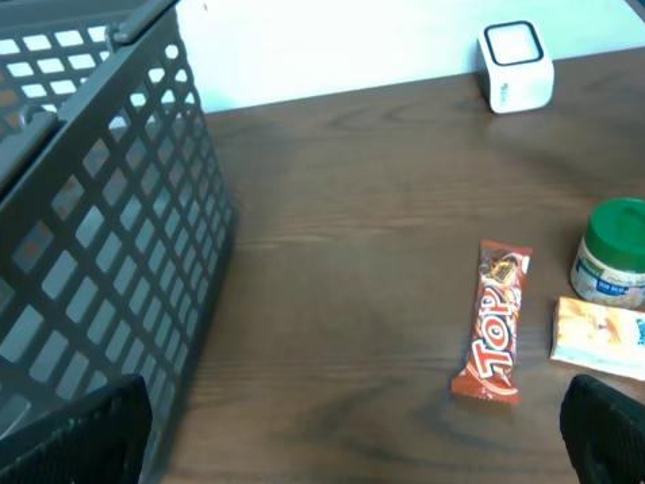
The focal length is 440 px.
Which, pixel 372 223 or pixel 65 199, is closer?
pixel 65 199

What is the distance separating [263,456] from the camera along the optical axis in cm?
37.0

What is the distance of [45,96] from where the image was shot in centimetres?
48.6

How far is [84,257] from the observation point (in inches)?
10.43

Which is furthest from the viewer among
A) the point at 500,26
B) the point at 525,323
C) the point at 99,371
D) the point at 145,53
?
the point at 500,26

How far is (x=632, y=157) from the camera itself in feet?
1.690

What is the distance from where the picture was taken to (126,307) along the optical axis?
12.00 inches

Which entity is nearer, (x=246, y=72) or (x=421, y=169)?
(x=421, y=169)

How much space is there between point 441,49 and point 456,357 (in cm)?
52.7

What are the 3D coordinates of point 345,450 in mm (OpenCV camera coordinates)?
(19, 171, 358)

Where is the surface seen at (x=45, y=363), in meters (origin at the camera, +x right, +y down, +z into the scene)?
(-0.148, 0.065, 0.244)

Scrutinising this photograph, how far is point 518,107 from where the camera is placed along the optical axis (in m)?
0.619

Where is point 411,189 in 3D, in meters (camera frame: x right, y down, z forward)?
(0.115, -0.066, 0.555)

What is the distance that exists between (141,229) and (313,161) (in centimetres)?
35.1

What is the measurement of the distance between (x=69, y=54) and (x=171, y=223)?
226 millimetres

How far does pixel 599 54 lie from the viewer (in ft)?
2.246

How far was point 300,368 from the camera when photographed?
417 millimetres

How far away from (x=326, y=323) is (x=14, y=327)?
27.3 cm

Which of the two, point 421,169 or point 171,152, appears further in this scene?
point 421,169

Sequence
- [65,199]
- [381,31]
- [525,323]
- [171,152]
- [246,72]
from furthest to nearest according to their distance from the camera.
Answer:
1. [246,72]
2. [381,31]
3. [525,323]
4. [171,152]
5. [65,199]

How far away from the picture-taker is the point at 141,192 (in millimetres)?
323

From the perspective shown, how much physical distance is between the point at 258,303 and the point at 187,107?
210 mm

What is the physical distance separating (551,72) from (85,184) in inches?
23.13
